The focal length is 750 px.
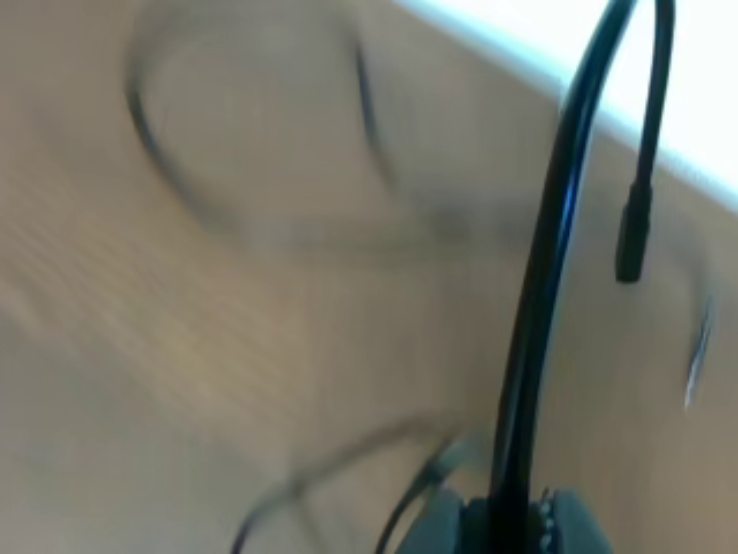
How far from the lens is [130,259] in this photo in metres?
0.47

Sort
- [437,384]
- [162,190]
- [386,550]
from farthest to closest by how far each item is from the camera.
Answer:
[162,190] > [437,384] > [386,550]

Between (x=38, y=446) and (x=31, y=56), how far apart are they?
25.2cm

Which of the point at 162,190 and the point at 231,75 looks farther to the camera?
the point at 231,75

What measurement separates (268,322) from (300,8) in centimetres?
24.5

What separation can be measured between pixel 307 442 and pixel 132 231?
0.536 feet

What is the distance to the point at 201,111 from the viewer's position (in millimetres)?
515

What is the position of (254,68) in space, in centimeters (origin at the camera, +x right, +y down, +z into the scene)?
(-7.6, -14.3, 53.5)

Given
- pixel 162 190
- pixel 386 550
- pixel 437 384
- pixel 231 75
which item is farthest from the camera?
pixel 231 75

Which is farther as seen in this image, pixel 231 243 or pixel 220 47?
pixel 220 47

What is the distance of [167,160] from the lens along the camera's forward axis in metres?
0.50

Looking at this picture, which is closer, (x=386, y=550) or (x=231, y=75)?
(x=386, y=550)

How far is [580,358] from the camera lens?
46.3cm

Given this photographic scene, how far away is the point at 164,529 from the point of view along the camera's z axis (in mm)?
405

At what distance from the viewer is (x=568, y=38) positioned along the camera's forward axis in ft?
1.72

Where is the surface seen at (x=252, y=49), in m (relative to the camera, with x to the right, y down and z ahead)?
(-0.078, -0.158, 0.541)

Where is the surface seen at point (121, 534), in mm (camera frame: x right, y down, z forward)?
(-121, 128, 403)

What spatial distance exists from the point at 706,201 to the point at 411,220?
0.22m

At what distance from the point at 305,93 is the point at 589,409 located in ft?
0.94

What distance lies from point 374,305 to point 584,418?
0.15 metres

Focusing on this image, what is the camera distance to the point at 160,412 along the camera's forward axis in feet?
1.41

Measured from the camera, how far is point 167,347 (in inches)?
17.55

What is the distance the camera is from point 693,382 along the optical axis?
1.518ft
